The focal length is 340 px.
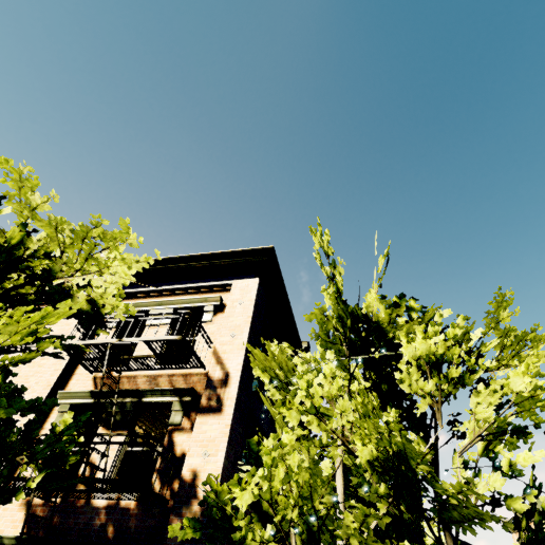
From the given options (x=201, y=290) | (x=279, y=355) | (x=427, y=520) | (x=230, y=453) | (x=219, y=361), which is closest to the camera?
(x=427, y=520)

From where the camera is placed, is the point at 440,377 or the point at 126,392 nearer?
the point at 440,377

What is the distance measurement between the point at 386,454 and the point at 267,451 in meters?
1.77

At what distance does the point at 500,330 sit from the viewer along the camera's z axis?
5.72 metres

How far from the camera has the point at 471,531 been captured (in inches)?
161

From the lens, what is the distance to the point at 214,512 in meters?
4.84

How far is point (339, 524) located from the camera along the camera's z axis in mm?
3925

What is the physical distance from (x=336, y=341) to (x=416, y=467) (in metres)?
2.36

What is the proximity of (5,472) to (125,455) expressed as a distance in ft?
12.7

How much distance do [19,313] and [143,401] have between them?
18.2ft

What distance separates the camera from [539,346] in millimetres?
5988

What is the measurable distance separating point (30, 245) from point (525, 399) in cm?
704

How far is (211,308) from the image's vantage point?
33.1ft

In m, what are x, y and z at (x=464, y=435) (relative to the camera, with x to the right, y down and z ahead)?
(3.15, 2.69, 5.24)

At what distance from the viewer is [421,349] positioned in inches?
187

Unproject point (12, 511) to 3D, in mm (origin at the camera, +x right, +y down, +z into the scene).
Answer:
(-5421, 5041, 7223)

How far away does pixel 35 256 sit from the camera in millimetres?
5557

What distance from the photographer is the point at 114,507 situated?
22.2 feet

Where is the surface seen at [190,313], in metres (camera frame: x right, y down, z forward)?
(-1.98, 1.04, 8.42)

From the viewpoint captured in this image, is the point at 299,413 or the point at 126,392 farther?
the point at 126,392

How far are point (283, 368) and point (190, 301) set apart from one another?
485 cm

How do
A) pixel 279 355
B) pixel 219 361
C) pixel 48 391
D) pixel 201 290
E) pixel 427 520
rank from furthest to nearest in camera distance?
pixel 201 290, pixel 48 391, pixel 219 361, pixel 279 355, pixel 427 520

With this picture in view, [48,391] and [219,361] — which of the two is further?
[48,391]
